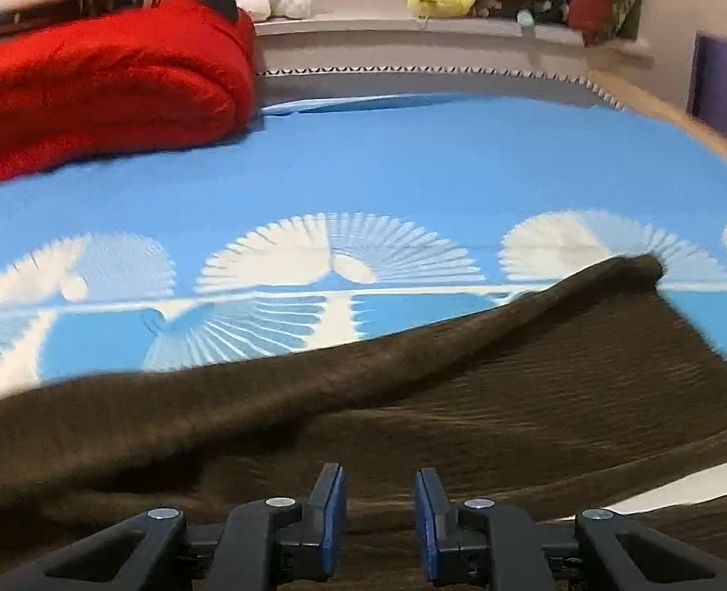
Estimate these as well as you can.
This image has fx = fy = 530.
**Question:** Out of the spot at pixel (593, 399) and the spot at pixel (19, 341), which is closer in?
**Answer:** the spot at pixel (593, 399)

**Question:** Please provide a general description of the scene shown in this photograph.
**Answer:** A bed or similar flat surface is covered with a blue sheet bearing white fan-shaped patterns, and a dark brown ribbed cloth lies loosely across the foreground. A bundled red blanket rests at the upper left, and a pale ledge holding several items runs along the back. The two fingers of a gripper are visible at the bottom edge.

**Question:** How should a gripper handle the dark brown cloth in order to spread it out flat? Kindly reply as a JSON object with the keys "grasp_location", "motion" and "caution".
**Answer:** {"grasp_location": "the raised corner at the right of the cloth", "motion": "pinch the fabric, lift it slightly, and draw it outward slowly until the folds open", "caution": "avoid gripping the patterned sheet underneath"}

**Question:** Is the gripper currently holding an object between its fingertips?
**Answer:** No, it is not.

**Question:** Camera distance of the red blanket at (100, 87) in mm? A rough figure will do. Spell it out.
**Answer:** seven hundred forty-six millimetres

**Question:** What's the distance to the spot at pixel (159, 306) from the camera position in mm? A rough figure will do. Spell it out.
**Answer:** four hundred eighty-four millimetres

